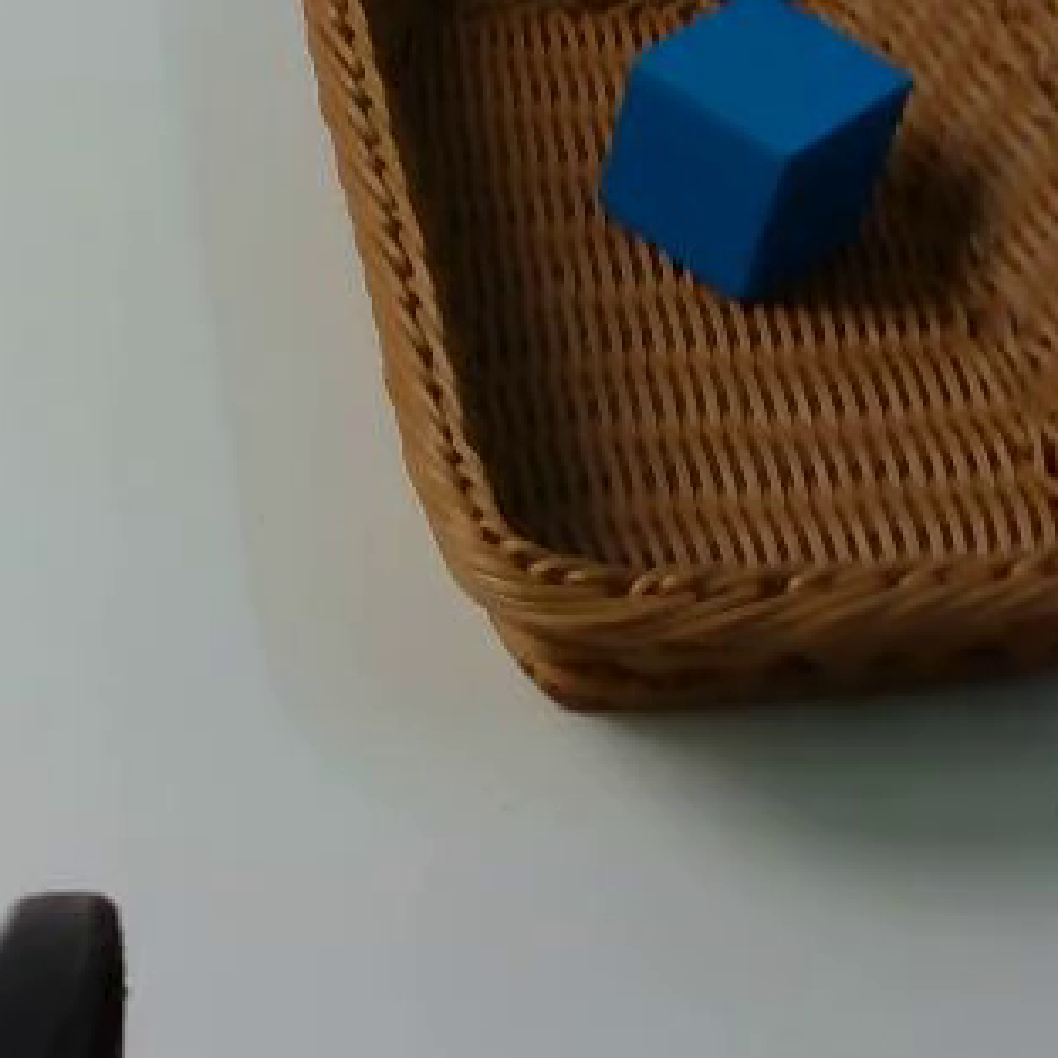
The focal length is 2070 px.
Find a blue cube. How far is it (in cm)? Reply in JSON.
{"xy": [755, 133], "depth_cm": 51.3}
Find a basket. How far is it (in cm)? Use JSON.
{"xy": [995, 447], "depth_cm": 51.8}
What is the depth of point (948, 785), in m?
0.47
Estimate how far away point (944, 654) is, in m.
0.47
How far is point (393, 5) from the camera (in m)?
0.62
